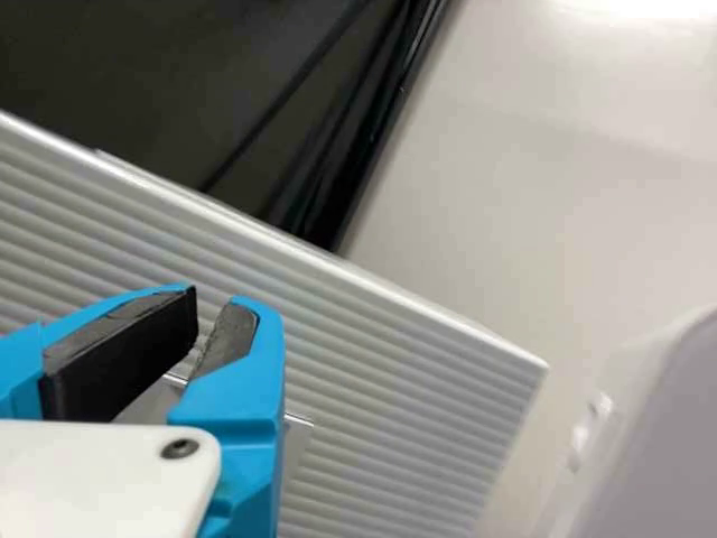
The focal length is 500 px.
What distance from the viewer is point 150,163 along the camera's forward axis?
610 mm

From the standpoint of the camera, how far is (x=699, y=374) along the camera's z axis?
183 mm

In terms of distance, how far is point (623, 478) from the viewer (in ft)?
0.622

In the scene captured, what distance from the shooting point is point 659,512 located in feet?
0.614

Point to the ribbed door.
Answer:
[393,393]

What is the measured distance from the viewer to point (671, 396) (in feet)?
0.606

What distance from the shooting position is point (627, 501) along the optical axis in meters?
0.190

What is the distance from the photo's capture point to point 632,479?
7.44 inches

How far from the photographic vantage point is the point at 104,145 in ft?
1.911
